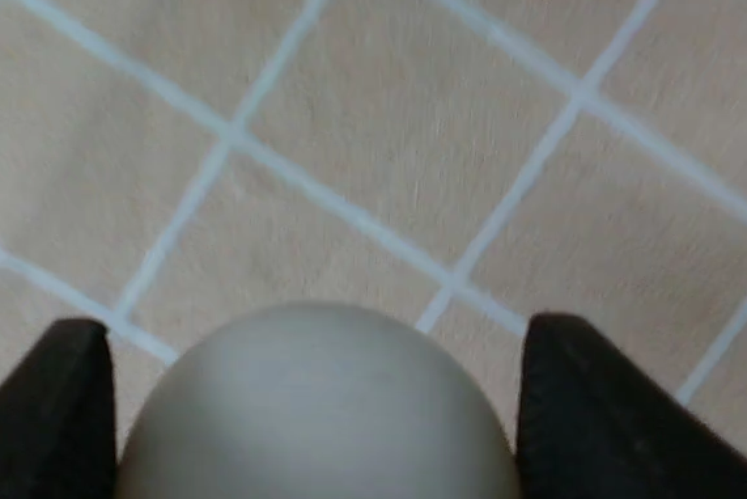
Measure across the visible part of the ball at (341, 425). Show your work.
Physical size ≈ 3.6 cm
Edge pixels: (134, 425), (499, 425)
Size in pixels = 499 − 134 = 365 px
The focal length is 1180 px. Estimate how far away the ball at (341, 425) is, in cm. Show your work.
Depth = focal length × physical size ÷ size in pixels = 1180 × 3.6 ÷ 365 = 11.6 cm
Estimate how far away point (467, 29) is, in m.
0.202
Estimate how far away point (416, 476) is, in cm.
10.7
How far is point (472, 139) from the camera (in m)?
0.207
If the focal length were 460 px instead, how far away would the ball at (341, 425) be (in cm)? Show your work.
Depth = focal length × physical size ÷ size in pixels = 460 × 3.6 ÷ 365 = 4.5 cm
